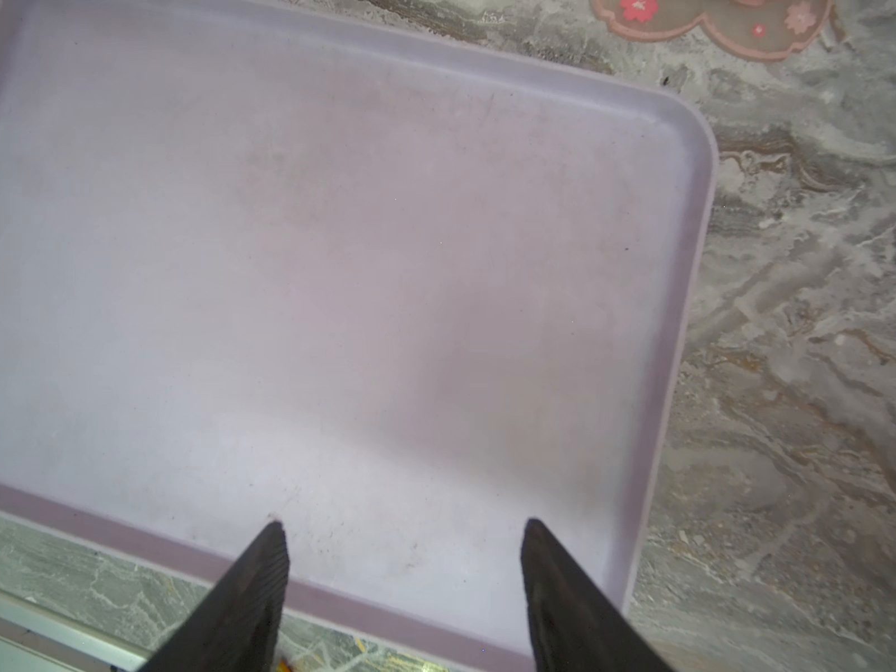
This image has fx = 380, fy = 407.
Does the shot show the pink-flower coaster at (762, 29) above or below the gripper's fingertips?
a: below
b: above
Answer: b: above
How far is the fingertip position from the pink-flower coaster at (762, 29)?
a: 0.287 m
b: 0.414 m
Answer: a: 0.287 m
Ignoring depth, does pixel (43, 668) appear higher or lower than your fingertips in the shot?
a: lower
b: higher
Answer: a: lower
